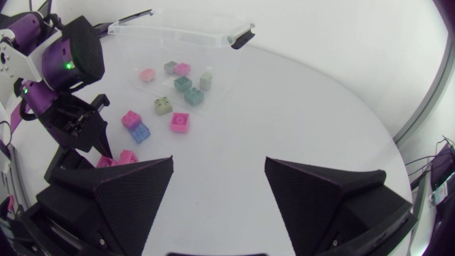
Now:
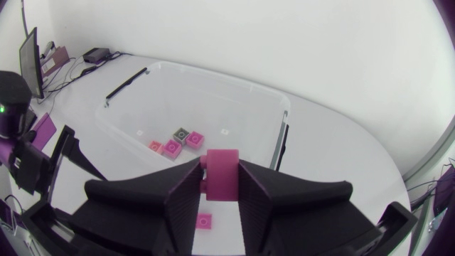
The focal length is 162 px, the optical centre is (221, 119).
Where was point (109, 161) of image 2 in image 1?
[104, 88]
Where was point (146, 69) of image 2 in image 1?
[151, 10]
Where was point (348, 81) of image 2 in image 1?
[325, 41]
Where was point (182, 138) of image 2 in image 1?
[171, 66]
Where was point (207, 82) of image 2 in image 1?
[196, 17]
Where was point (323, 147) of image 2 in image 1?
[301, 88]
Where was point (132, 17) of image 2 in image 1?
out of view
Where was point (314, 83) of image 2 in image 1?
[293, 43]
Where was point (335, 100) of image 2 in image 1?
[314, 60]
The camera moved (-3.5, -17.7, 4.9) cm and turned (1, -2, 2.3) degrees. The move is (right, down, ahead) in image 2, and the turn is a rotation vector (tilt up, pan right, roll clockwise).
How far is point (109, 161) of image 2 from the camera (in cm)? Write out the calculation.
Match in image 1: (104, 88)
Lens distortion: too large to triangulate
Estimated depth ≈ 33.6 cm
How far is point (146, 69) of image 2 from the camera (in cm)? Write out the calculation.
Match in image 1: (151, 10)
Lens distortion: too large to triangulate
Estimated depth ≈ 29.0 cm
